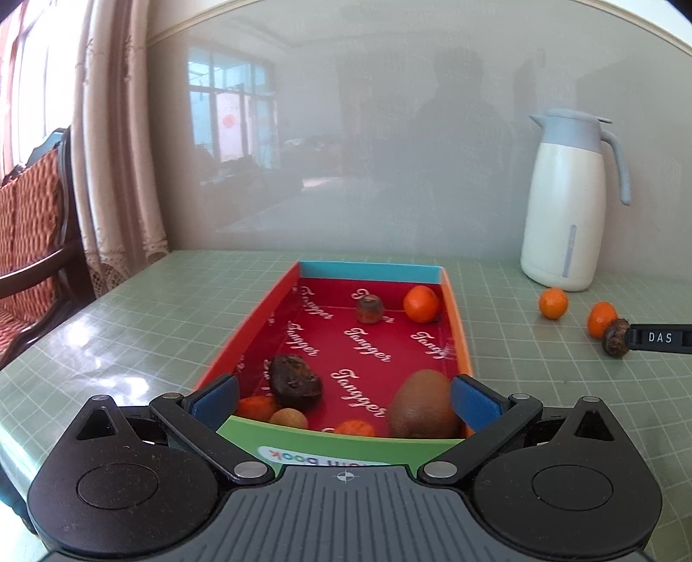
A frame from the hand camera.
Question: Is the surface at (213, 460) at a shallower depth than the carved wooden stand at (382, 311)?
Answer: I'd need a view that shows the carved wooden stand, and this one doesn't.

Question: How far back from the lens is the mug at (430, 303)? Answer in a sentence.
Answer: I can't see the mug here.

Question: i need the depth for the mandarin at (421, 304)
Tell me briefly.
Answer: 33.2 centimeters from the camera.

